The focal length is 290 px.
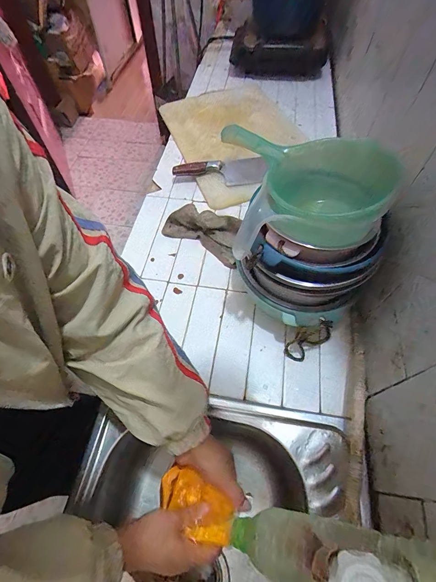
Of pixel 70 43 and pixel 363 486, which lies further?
pixel 70 43

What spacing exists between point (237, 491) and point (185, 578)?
8.62 inches

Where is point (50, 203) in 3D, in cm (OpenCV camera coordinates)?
(-13.7, -7.1, 24.0)

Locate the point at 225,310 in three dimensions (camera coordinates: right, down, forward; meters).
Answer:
(0.014, 0.038, 0.568)

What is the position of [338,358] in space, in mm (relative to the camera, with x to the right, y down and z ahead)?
(221, 123, 542)

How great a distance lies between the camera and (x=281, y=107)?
915mm

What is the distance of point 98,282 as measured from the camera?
297 mm

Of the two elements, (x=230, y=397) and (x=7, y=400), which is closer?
(x=7, y=400)

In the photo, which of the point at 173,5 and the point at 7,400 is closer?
the point at 7,400

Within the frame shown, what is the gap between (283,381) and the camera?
1.632 feet

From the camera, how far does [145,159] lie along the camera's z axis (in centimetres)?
187.5

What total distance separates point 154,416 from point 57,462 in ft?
0.76

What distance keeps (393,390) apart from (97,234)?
0.43 meters

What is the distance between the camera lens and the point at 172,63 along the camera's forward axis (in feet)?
4.69

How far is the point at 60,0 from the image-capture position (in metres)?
1.78

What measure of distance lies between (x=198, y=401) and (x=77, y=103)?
7.727 ft

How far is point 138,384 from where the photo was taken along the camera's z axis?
0.34m

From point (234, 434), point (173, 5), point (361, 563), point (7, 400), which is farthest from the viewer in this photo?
point (173, 5)

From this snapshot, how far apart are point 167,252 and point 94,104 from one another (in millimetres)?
2022

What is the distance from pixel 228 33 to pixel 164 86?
18.27 inches

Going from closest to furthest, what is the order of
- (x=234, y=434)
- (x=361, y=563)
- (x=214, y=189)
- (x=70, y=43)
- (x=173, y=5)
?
1. (x=361, y=563)
2. (x=234, y=434)
3. (x=214, y=189)
4. (x=173, y=5)
5. (x=70, y=43)

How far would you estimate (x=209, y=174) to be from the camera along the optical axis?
0.73 metres

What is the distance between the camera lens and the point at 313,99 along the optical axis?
88.3cm
